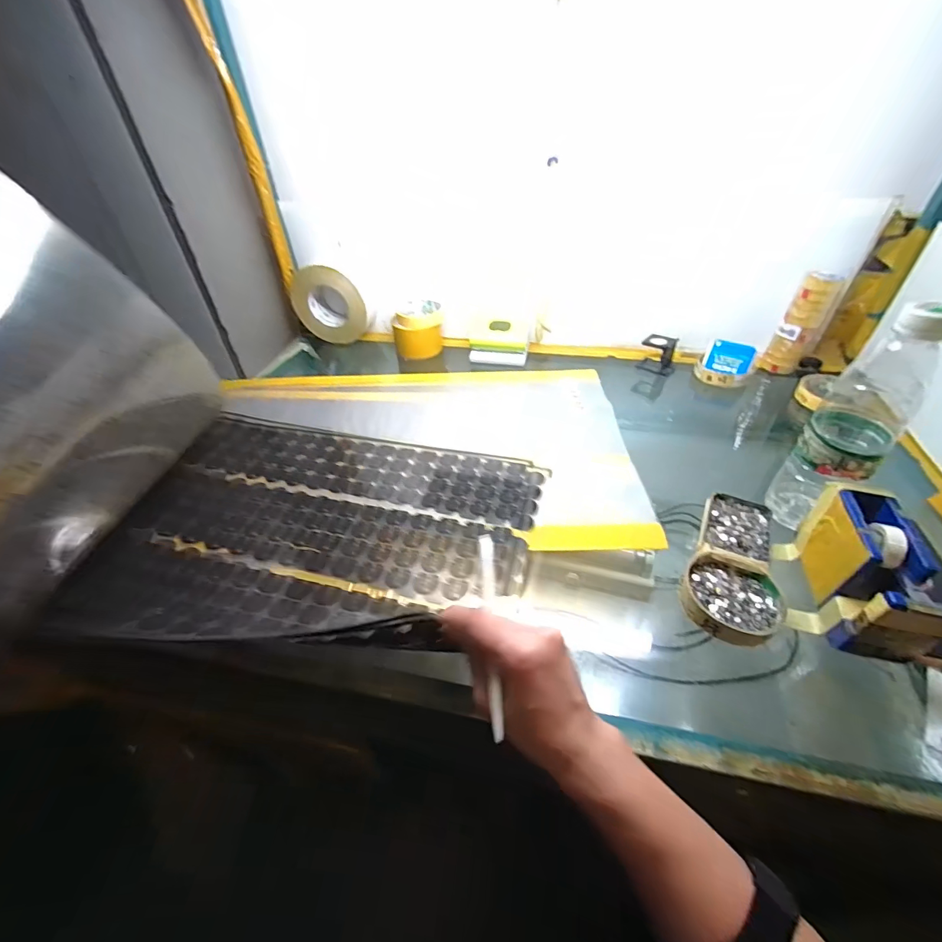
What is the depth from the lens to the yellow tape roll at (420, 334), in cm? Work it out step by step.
Edge pixels: (417, 302), (417, 361)
Real size parallel to the image plane ~ 10.8 cm
Size in pixels = 361 - 302 = 59 px
Focal length ~ 420 px
Distance = focal length * real size / size in pixels = 420 * 10.8 / 59 = 76.9 cm
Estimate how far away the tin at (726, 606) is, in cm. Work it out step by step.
Edge pixels: (680, 586), (783, 620)
Real size parallel to the image plane ~ 9.7 cm
Size in pixels = sqrt((783 - 680)**2 + (620 - 586)**2) = 108 px
Distance = focal length * real size / size in pixels = 420 * 9.7 / 108 = 37.7 cm
